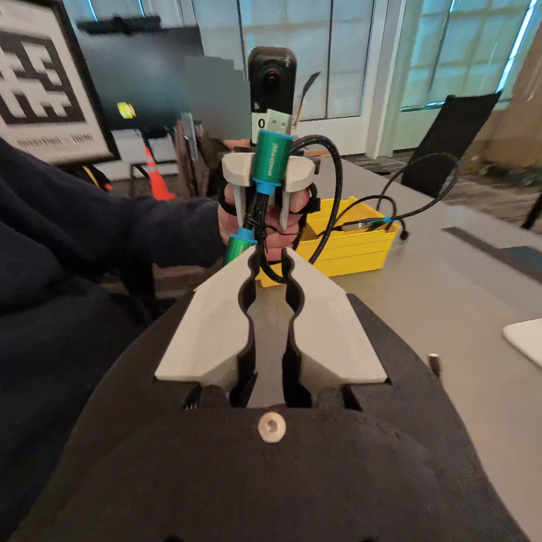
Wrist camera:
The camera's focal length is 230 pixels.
**Question:** How far is pixel (x=454, y=338) from pixel (x=435, y=31)? Use feet.
**Answer:** About 19.3 feet.

**Question:** Which of pixel (x=380, y=107) and pixel (x=219, y=23) is at the front, depth-wise?
**Answer:** Pixel (x=219, y=23), by the look of it.

**Question:** Between pixel (x=435, y=31) and pixel (x=528, y=443), which is nearer the lens?
**Answer:** That would be pixel (x=528, y=443).

**Question:** From pixel (x=219, y=23), how far is pixel (x=138, y=129)? Use feet.
**Answer:** Around 7.7 feet.

**Question:** Which sits further from the lens, pixel (x=69, y=318) or pixel (x=138, y=129)?
**Answer:** I think pixel (x=138, y=129).

